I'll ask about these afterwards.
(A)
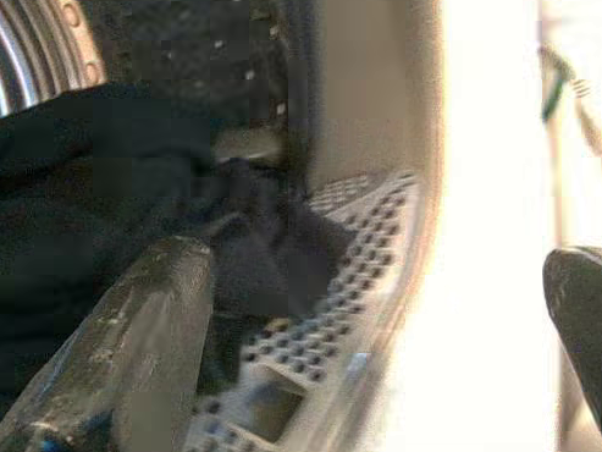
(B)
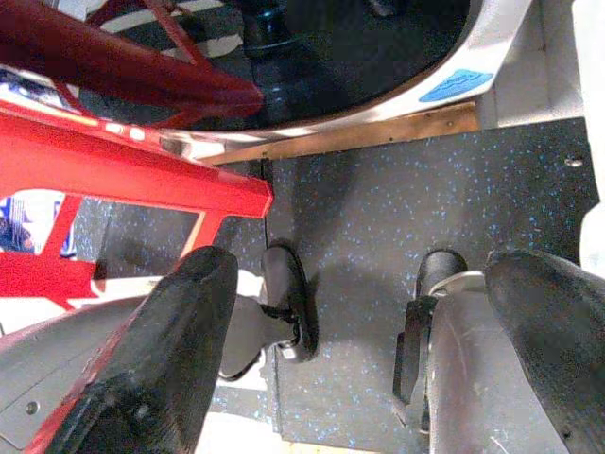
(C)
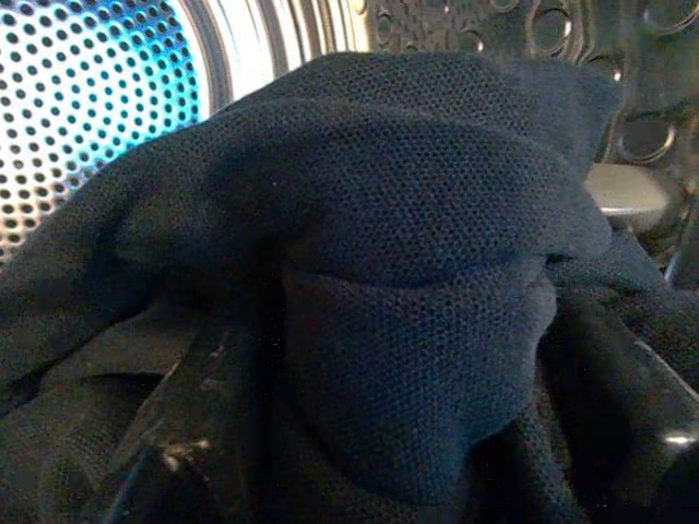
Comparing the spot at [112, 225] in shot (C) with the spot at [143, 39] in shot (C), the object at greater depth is the spot at [143, 39] in shot (C).
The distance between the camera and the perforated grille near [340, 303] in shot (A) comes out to 0.23 m.
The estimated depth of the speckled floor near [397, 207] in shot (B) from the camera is 0.59 m.
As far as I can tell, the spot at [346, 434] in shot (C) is 0.06 m from the camera.
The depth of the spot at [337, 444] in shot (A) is 0.19 m.
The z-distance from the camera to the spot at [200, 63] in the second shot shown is 0.55 m.
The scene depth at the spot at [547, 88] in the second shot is 0.67 m.
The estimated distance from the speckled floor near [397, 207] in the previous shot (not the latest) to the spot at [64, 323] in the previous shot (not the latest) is 0.48 m.
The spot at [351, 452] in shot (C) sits 0.06 m from the camera.
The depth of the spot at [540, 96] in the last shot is 0.07 m.
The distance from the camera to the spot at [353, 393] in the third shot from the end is 0.20 m.
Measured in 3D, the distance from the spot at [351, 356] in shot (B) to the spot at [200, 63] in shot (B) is 0.50 m.
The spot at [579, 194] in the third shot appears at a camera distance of 0.06 m.
